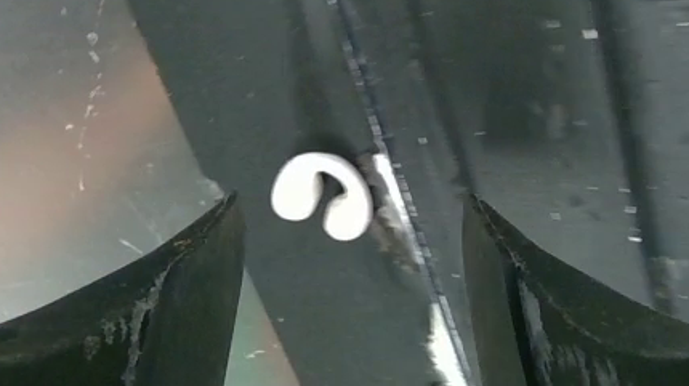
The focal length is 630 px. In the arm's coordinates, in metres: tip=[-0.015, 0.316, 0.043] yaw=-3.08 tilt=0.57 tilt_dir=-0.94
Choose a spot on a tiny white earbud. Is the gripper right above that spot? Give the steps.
Tiny white earbud: pixel (297, 189)
Where the gripper would land: (390, 164)
Gap right in the image ~ -0.025 m
Gap up in the image ~ -0.008 m
Image right, in the arm's axes = (cos(yaw), sin(yaw)) = (cos(-3.08), sin(-3.08)) = (-0.998, -0.062)
Image up, in the arm's axes = (-sin(yaw), cos(yaw)) = (0.062, -0.998)
Move = gap right * image right + gap up * image up = -0.025 * (-0.998, -0.062) + (-0.008) * (0.062, -0.998) = (0.024, 0.010) m
Goal = tip + move = (-0.015, 0.316) + (0.024, 0.010) = (0.009, 0.326) m
Distance to move = sqrt(0.024**2 + 0.010**2) = 0.026 m
Lined up (within 0.02 m)? 0.026 >= 0.02, so no
